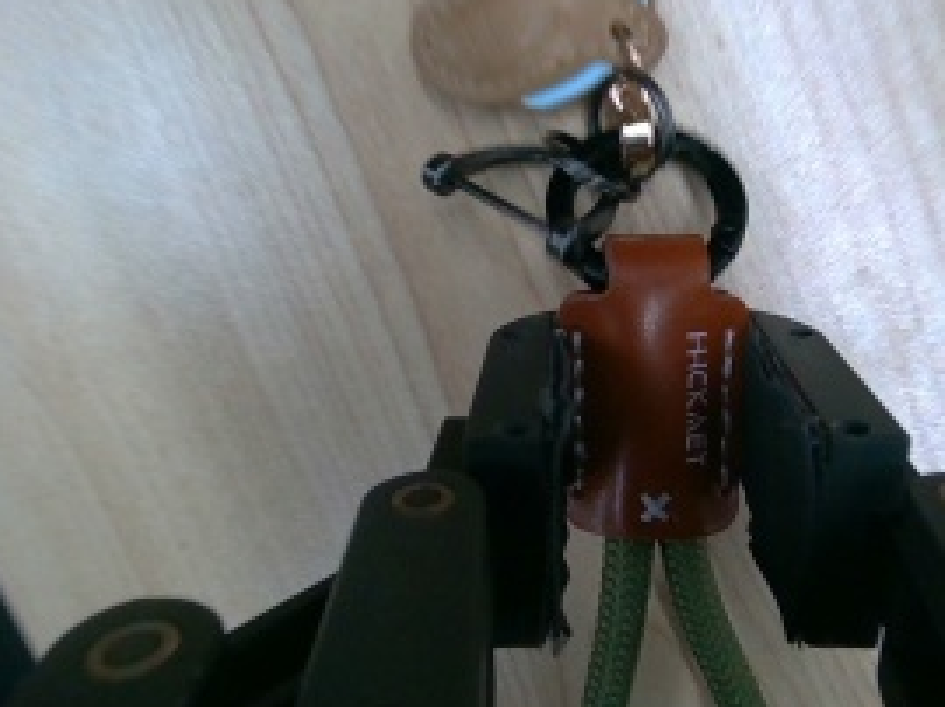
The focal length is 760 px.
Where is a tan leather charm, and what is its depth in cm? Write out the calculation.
Position in the image: (656, 330)
Opposite edges: (654, 239), (654, 537)
Size in pixels = 537 − 239 = 298 px
Physical size ≈ 3.4 cm
Distance = focal length × physical size / size in pixels = 760 × 3.4 / 298 = 8.7 cm
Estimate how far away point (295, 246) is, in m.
0.12
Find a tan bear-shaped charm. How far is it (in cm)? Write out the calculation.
Position in the image: (512, 26)
Opposite edges: (418, 10), (652, 10)
Size in pixels = 652 − 418 = 234 px
Physical size ≈ 3.5 cm
Distance = focal length × physical size / size in pixels = 760 × 3.5 / 234 = 11.4 cm
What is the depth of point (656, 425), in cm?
8.5
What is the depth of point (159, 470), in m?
0.13
